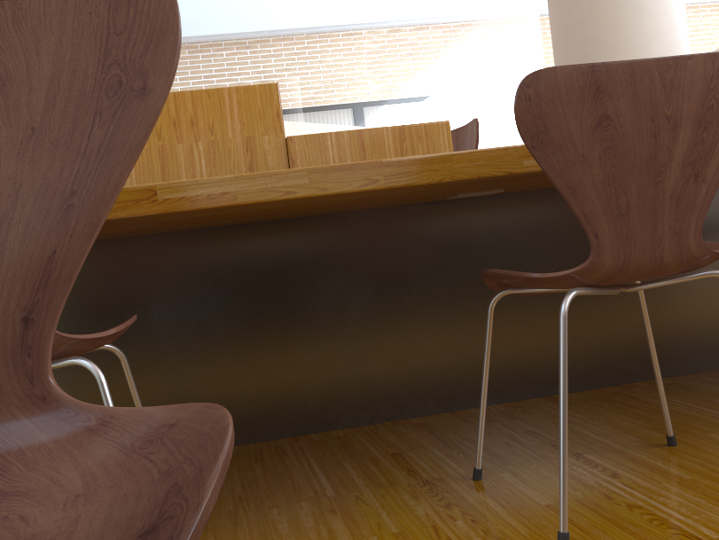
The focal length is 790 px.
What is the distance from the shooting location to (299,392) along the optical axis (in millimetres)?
2009

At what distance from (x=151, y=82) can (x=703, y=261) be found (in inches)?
40.1

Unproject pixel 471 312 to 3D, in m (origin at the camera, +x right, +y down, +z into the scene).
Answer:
(0.30, 0.11, 2.10)

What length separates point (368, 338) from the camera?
6.70 feet

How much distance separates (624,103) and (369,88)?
589 cm

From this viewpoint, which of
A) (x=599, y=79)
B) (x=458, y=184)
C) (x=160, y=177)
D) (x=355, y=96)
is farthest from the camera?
(x=355, y=96)

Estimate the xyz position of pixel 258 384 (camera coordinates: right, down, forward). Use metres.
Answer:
(-0.26, 0.29, 1.99)

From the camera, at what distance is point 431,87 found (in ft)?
23.0

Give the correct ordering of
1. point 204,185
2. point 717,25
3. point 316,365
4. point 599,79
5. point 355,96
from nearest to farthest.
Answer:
point 599,79 → point 204,185 → point 316,365 → point 717,25 → point 355,96

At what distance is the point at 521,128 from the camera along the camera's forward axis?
3.78 ft

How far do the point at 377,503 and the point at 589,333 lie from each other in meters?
0.98

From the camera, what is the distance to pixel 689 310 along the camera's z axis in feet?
7.31

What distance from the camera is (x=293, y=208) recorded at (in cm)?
157

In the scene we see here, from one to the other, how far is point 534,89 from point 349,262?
0.96 metres

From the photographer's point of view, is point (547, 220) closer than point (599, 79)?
No

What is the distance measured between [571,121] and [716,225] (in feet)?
4.23

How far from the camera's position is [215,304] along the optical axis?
1.96 m

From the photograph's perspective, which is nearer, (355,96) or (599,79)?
(599,79)

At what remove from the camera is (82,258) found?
1.57ft

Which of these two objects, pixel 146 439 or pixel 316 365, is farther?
pixel 316 365

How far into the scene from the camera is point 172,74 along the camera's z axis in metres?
0.50

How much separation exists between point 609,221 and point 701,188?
0.16m

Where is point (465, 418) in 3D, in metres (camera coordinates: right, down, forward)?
(0.27, 0.38, 2.00)
